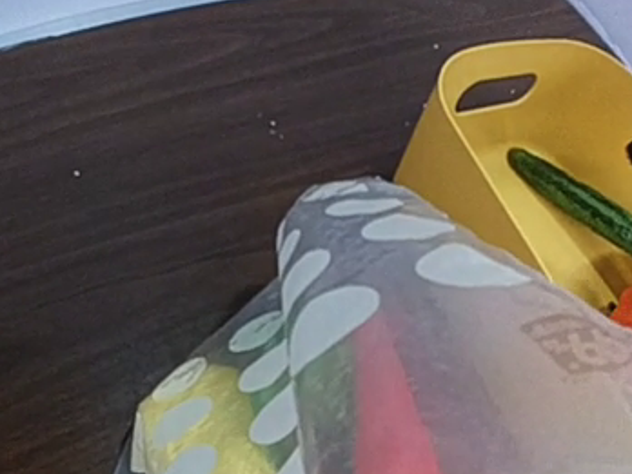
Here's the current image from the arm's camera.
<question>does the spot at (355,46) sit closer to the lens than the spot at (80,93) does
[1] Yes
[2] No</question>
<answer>2</answer>
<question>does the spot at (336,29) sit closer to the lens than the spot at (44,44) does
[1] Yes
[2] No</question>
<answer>2</answer>
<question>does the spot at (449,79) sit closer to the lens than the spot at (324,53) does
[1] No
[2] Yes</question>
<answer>2</answer>
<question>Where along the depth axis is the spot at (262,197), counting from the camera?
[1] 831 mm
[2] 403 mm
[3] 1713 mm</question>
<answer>2</answer>
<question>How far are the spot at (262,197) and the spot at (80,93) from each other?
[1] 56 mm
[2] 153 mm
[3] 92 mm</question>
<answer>2</answer>
